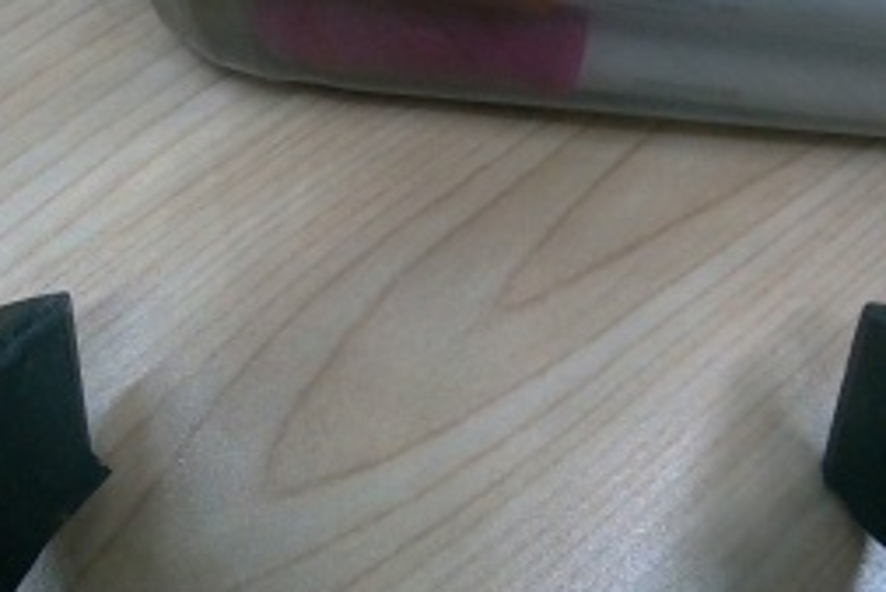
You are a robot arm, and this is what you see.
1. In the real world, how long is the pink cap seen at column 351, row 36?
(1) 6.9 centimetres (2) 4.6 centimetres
2
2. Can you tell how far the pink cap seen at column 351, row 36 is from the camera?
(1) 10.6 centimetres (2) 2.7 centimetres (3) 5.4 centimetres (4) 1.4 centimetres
1
